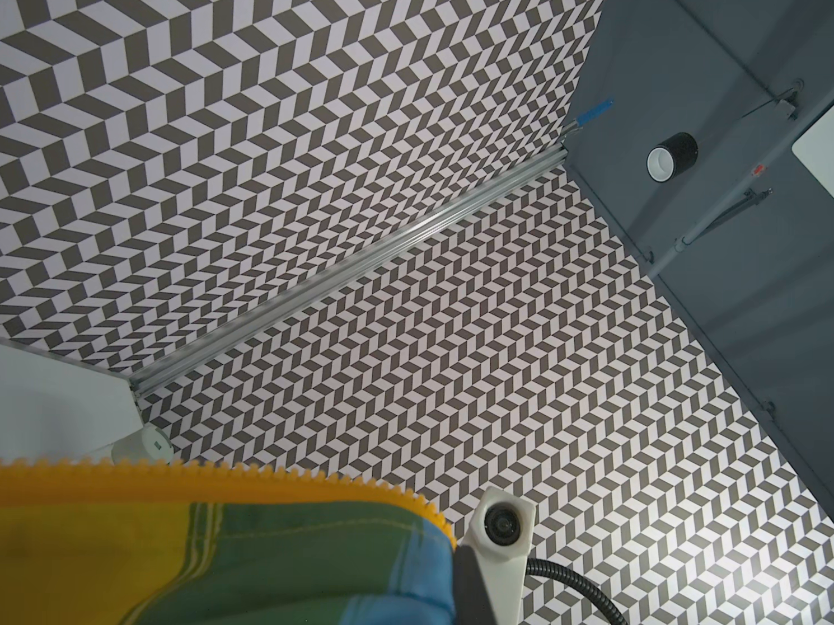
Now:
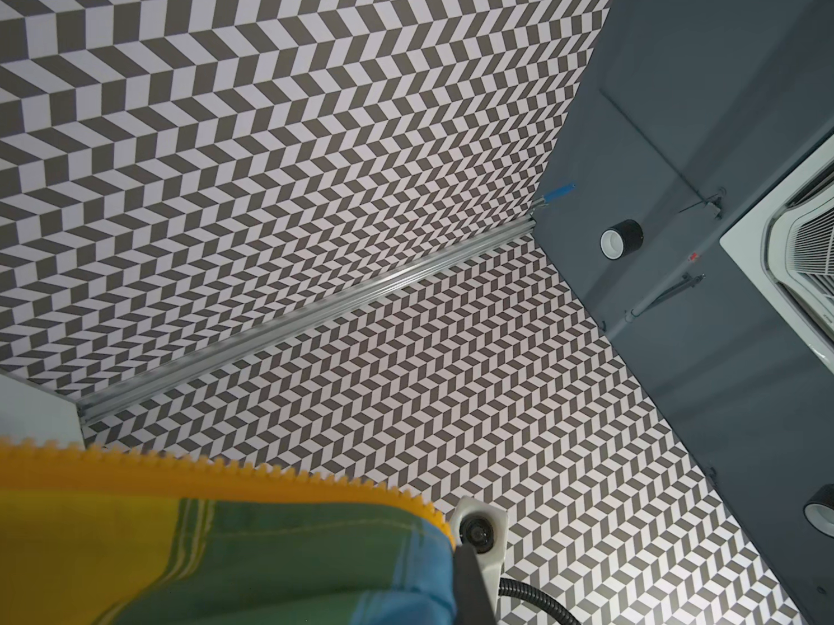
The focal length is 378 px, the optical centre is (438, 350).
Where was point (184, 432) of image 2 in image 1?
[228, 399]
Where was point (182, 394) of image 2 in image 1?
[221, 364]
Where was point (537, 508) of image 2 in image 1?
[572, 460]
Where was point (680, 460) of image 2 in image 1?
[730, 406]
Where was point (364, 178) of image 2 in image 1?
[370, 124]
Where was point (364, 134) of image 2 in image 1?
[363, 74]
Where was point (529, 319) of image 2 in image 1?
[561, 263]
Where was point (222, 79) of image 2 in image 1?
[199, 32]
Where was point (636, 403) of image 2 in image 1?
[682, 347]
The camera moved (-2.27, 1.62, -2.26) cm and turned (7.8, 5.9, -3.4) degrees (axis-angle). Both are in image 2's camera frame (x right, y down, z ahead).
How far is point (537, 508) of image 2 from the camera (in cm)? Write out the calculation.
Match in image 1: (572, 460)
Lens distortion: small, but non-square pixels can throw off triangulation
Depth by eye ≈ 66.2 cm
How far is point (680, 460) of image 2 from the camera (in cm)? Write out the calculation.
Match in image 1: (730, 406)
Lens distortion: small, but non-square pixels can throw off triangulation
Depth by eye ≈ 71.4 cm
